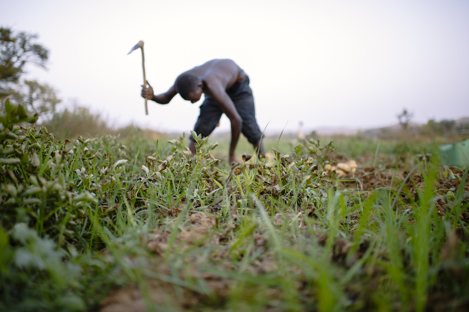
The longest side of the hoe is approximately 54 centimetres.
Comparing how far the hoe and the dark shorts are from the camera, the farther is the dark shorts.
